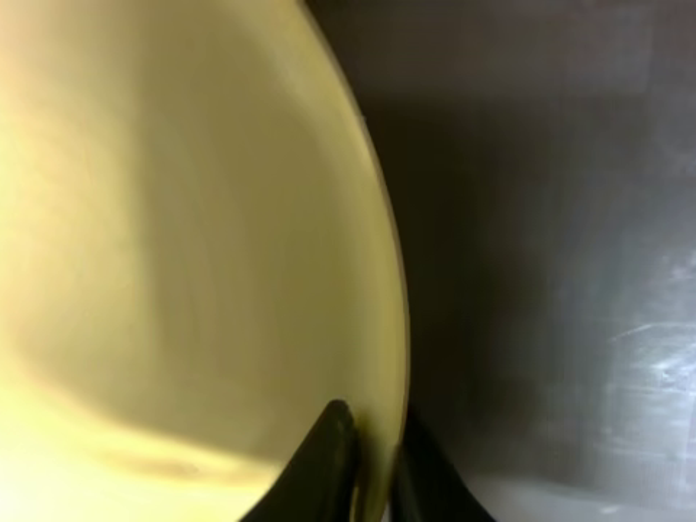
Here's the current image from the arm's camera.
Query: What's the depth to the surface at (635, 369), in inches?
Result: 3.2 in from the camera.
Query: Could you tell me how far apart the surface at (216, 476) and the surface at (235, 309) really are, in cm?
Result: About 4.4 cm apart.
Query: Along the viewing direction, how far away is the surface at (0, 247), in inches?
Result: The depth is 4.6 in.
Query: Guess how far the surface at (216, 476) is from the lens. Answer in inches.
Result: 4.5 in from the camera.
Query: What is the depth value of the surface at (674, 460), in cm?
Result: 8.2 cm.
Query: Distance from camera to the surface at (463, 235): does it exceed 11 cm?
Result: no
